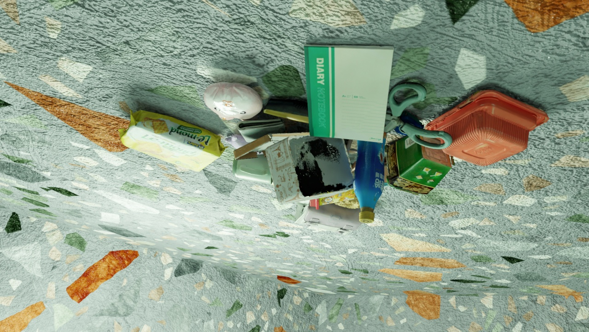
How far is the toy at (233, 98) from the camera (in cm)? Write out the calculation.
Edges: (203, 100), (262, 100)
Real span parallel to the image plane: about 12.3 cm
Apparent span = 262 - 203 = 59 px
Focal length: about 420 px
Distance = focal length * real span / apparent span = 420 * 12.3 / 59 = 87.6 cm
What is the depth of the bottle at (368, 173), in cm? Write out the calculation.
Edges: (370, 141), (367, 223)
Real span parallel to the image plane: about 17.4 cm
Apparent span = sqrt((370 - 367)^2 + (223 - 141)^2) = 82 px
Distance = focal length * real span / apparent span = 420 * 17.4 / 82 = 89.1 cm
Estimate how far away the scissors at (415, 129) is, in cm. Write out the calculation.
Edges: (384, 132), (446, 132)
Real span parallel to the image plane: about 11.8 cm
Apparent span = 446 - 384 = 62 px
Distance = focal length * real span / apparent span = 420 * 11.8 / 62 = 79.9 cm
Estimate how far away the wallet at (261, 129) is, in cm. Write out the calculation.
Edges: (239, 133), (282, 120)
Real span parallel to the image plane: about 9.9 cm
Apparent span = sqrt((282 - 239)^2 + (133 - 120)^2) = 45 px
Distance = focal length * real span / apparent span = 420 * 9.9 / 45 = 92.4 cm
